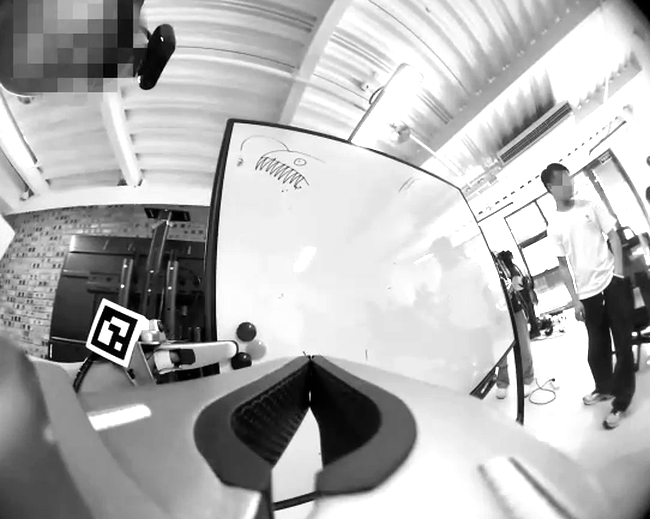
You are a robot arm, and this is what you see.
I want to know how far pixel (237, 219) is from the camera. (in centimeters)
29 centimeters, roughly.
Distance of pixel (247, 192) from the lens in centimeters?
About 32 centimeters from the camera.
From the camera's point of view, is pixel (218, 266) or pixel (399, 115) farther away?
Pixel (399, 115) lies farther out.
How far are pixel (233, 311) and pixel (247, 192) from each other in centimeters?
Best guess: 22 centimeters.
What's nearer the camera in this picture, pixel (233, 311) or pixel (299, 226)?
The nearer one is pixel (233, 311).
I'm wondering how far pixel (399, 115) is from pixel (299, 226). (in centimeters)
I'd say 178 centimeters.
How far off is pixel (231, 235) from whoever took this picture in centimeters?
Roughly 28 centimeters from the viewpoint.
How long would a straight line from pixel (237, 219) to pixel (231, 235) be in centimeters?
About 3 centimeters, straight-line.
